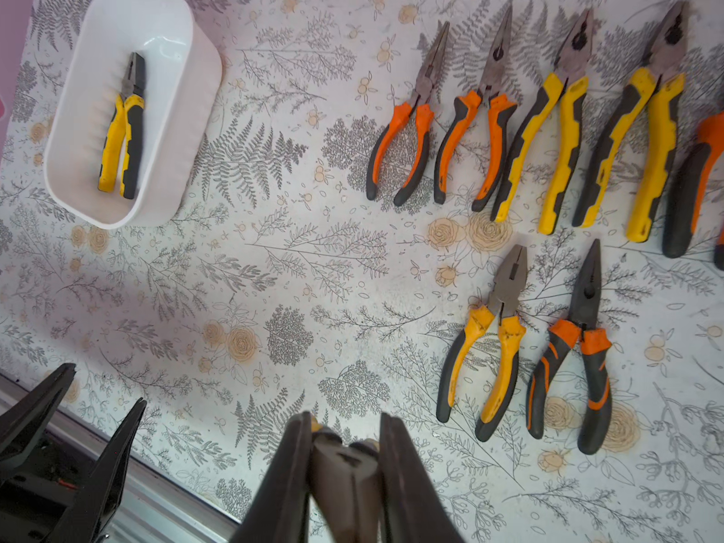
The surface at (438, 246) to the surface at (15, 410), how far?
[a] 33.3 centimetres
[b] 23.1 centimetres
[a]
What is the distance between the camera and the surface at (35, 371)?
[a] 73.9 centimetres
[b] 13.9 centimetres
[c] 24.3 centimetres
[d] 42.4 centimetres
[d]
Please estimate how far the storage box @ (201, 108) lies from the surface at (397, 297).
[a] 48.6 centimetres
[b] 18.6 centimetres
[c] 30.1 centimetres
[c]
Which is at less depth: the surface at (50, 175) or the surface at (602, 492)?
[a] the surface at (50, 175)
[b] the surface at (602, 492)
[b]
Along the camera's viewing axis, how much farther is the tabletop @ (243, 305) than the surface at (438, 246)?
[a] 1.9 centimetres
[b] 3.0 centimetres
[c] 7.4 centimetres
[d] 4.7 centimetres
[d]
